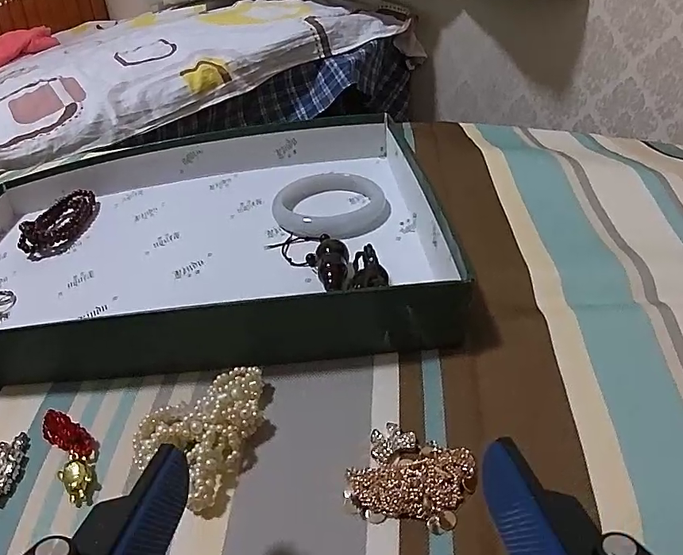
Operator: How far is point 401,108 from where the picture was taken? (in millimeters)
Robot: 1031 millimeters
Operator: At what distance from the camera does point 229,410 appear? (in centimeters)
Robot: 16.5 centimeters
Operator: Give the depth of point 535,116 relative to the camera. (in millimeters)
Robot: 837 millimeters
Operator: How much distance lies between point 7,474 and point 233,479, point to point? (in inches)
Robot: 3.9 inches
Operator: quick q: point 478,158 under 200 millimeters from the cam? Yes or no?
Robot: no
